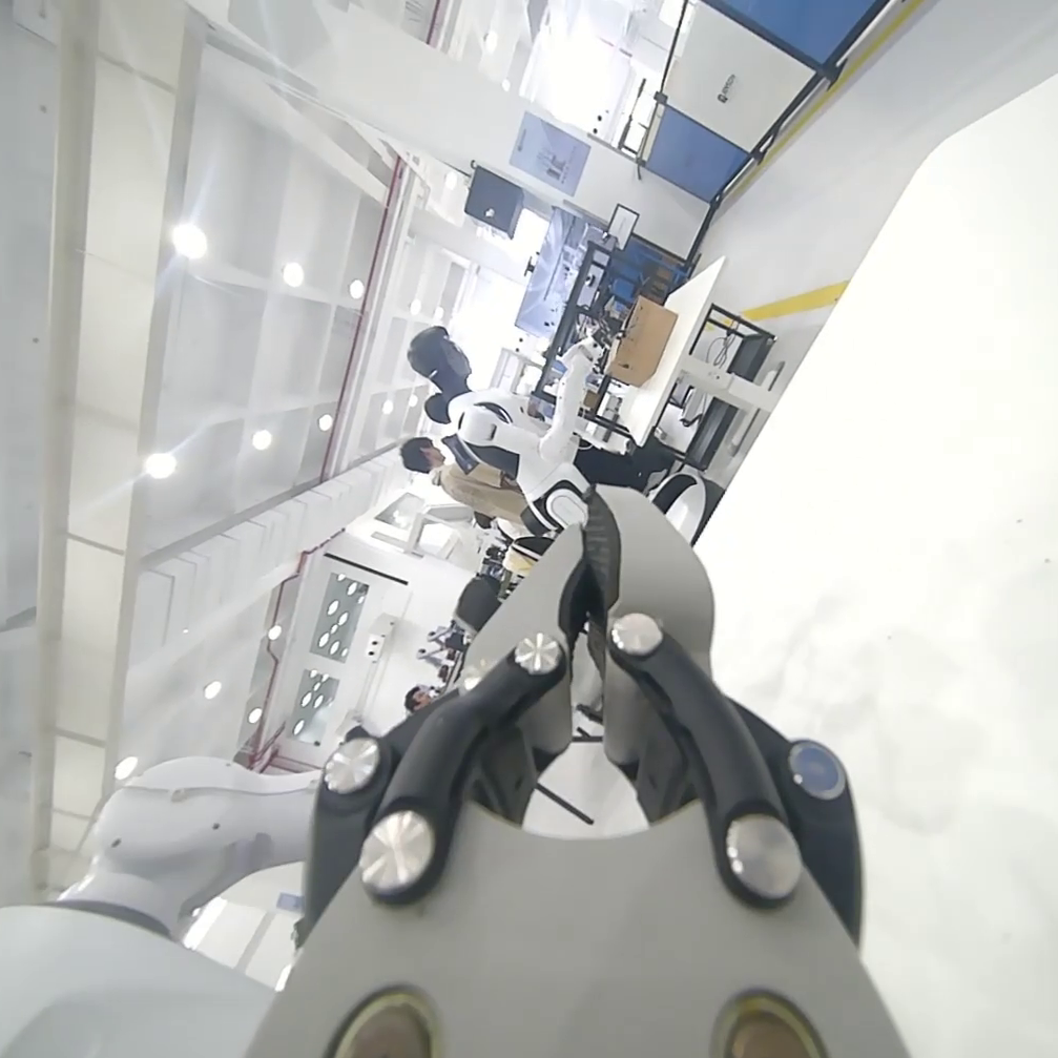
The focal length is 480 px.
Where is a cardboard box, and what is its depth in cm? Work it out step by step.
Position in the image: (648, 329)
Edges: (626, 382), (658, 305)
Size in pixels = √((658 − 626)² + (382 − 305)²) = 83 px
Physical size ≈ 28.6 cm
Depth = focal length × physical size ÷ size in pixels = 480 × 28.6 ÷ 83 = 165.4 cm
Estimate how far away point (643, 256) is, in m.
4.869
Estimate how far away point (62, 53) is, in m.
2.492
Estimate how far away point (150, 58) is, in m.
2.660
